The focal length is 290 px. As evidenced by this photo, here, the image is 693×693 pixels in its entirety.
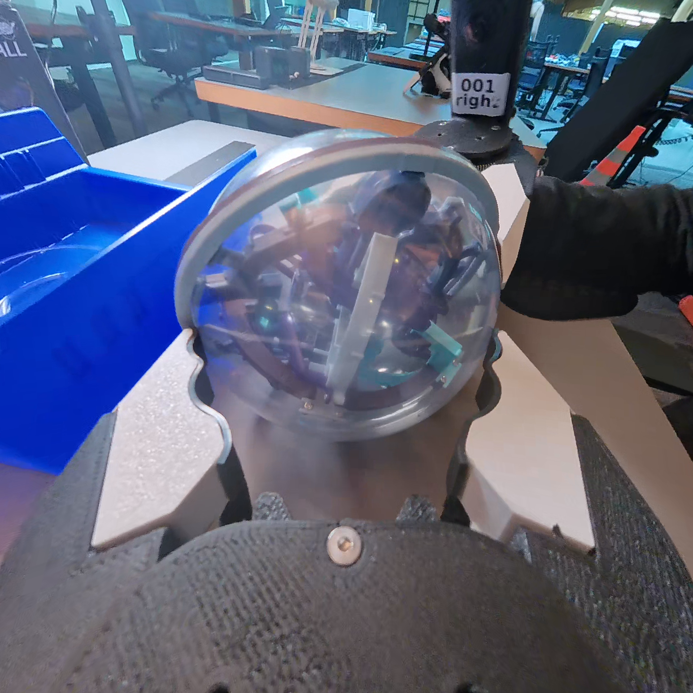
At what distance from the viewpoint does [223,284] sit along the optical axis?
0.365ft

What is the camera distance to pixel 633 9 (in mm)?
4595

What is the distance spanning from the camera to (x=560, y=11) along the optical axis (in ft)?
15.944

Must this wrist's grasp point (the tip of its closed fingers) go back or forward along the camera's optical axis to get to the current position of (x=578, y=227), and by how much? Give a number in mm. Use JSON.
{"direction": "forward", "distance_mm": 135}

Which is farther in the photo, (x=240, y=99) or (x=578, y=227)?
(x=240, y=99)

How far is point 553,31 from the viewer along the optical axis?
4925 mm

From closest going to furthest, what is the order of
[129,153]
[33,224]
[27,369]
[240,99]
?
[27,369], [33,224], [129,153], [240,99]

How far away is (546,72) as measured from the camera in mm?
4834

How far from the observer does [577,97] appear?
4.613 m

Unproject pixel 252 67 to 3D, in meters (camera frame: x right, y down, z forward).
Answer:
(-0.232, -0.692, 0.721)

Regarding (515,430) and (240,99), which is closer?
(515,430)

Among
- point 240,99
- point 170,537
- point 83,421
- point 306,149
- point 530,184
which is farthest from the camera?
point 240,99

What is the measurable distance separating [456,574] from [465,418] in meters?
0.192

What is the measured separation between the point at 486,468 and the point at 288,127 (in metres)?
0.812

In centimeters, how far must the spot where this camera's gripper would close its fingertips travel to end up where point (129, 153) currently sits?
58.0

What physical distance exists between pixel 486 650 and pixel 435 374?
0.321 ft

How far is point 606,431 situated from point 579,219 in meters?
0.201

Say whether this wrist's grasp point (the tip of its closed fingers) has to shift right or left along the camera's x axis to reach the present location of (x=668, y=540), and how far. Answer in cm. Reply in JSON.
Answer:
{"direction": "right", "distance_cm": 6.2}

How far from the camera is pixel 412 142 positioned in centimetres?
9.4

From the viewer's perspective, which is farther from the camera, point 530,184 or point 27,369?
point 530,184

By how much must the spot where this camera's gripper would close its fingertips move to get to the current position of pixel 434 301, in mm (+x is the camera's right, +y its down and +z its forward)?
(35, -3, -37)

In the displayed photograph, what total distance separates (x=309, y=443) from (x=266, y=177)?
0.158 m

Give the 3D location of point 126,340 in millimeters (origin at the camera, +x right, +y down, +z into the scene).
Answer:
(-134, -4, 176)

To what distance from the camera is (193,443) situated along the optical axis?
0.236 feet

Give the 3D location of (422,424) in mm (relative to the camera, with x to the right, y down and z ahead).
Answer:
(57, 58, 216)

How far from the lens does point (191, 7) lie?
3457 millimetres

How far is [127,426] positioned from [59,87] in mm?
2594
